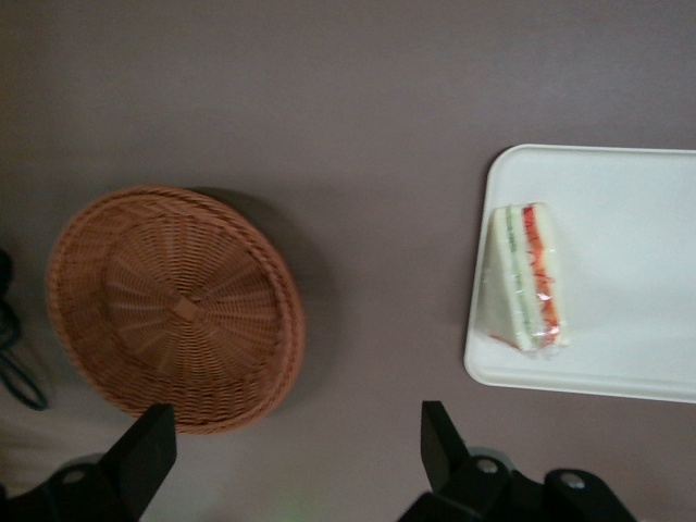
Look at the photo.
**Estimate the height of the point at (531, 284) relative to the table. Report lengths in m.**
0.065 meters.

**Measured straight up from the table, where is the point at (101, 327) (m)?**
0.022 meters.

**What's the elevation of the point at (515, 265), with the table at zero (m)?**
0.048 meters.

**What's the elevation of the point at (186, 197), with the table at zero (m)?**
0.049 meters.

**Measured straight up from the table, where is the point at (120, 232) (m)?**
0.016 meters.

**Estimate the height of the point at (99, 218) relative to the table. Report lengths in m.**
0.044 meters.

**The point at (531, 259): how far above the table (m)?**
0.045 meters.

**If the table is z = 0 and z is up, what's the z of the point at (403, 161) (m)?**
0.000 meters.

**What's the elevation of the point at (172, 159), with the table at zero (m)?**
0.000 meters.

